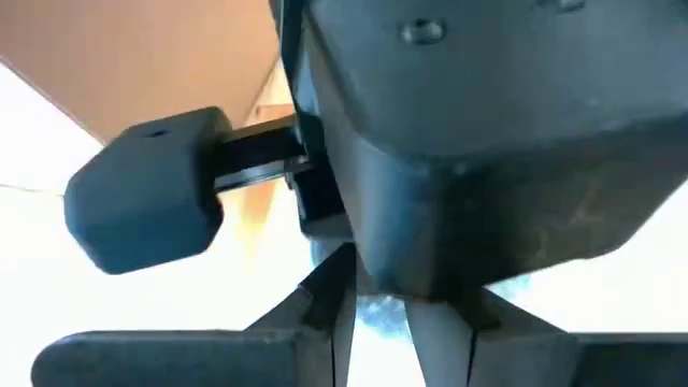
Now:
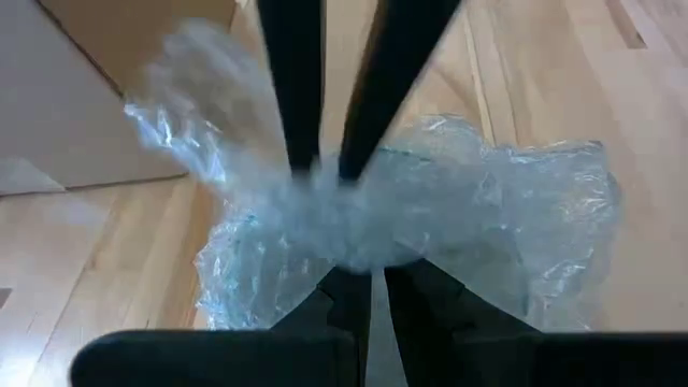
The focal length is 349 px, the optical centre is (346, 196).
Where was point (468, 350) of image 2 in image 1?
on the gripper
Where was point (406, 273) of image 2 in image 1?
on the gripper
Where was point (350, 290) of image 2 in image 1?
on the gripper
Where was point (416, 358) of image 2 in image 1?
on the gripper
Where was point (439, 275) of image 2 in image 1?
on the gripper
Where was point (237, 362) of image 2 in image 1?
on the gripper
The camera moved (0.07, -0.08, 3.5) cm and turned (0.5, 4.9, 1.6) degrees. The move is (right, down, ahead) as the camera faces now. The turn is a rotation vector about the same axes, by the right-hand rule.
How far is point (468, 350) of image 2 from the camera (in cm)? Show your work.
In image 1: it moves with the camera, so can't triangulate
Depth by eye ≈ 5.1 cm
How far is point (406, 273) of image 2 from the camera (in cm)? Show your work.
In image 1: it moves with the camera, so can't triangulate
Depth by eye ≈ 8.2 cm
